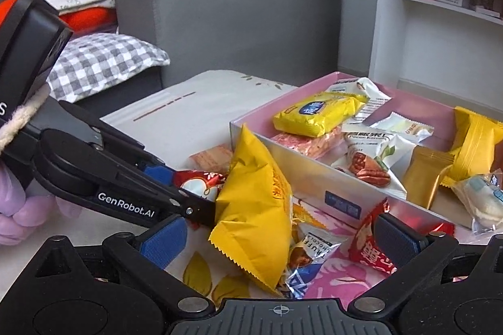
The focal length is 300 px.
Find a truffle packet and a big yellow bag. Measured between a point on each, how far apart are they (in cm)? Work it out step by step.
Truffle packet: pixel (314, 247), depth ≈ 18.2 cm
Big yellow bag: pixel (257, 200), depth ≈ 17.4 cm
Offset in the image plane ≈ 4.7 cm
Depth offset = 18.2 - 17.4 = 0.8 cm
Straight-line distance = sqrt(offset in the image plane^2 + depth offset^2) = sqrt(4.7^2 + 0.8^2) = 4.8 cm
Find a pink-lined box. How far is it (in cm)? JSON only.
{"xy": [422, 111], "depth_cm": 34.3}
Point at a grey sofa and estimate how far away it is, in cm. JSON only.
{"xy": [221, 7], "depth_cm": 61.0}
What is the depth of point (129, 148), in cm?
21.0
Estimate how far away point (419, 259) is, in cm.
7.3
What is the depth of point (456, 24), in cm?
92.7
